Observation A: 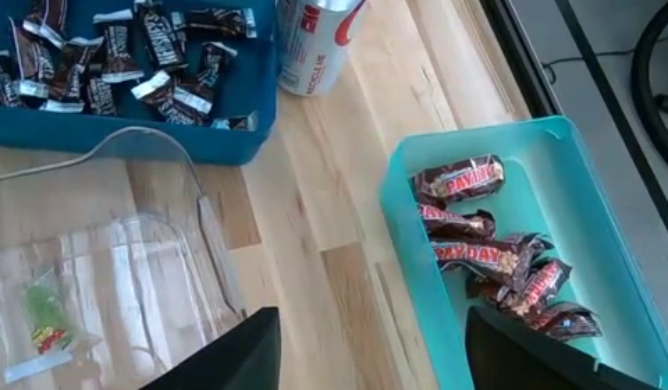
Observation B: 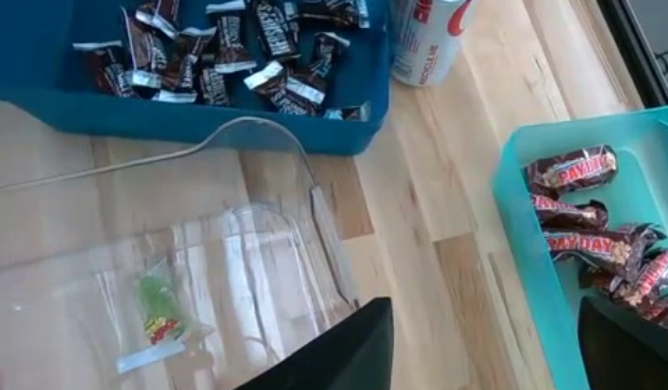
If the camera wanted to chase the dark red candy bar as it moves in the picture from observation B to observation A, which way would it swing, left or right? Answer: left
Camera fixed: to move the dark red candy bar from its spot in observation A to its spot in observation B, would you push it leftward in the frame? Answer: no
